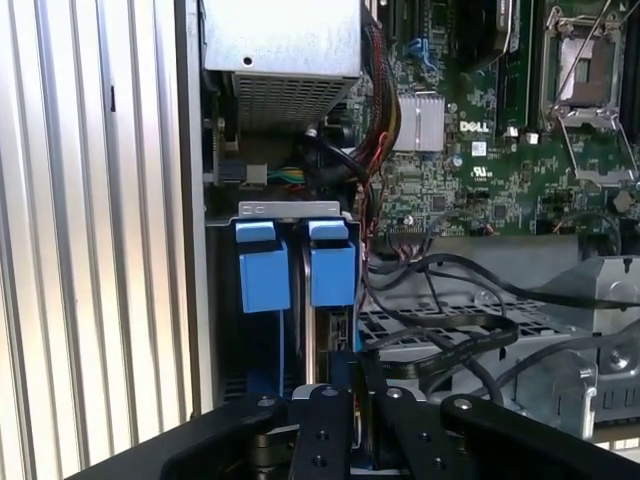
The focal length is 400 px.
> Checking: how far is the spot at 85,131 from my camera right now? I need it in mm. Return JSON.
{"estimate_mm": 285}
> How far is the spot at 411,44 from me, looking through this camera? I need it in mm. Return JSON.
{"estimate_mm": 303}
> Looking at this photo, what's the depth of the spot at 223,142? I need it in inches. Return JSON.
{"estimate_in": 7}
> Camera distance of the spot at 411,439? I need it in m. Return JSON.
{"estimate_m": 0.08}
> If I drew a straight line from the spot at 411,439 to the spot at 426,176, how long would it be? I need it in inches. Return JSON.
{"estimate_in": 11}
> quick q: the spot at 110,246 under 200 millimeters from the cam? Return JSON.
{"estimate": false}
